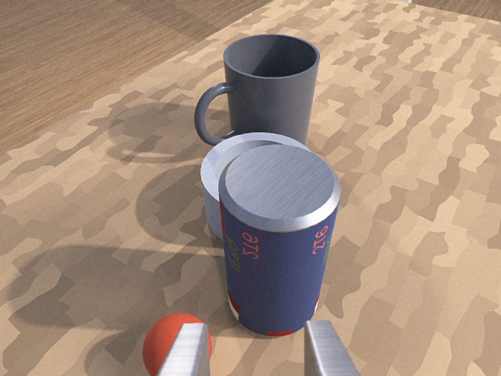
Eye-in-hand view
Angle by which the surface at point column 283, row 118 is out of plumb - 2°
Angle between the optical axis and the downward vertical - 45°
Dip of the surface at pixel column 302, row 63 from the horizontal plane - 88°
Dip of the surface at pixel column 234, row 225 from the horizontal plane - 90°
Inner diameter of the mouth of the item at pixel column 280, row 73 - 0.084 metres
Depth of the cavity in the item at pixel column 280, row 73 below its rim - 0.095 metres
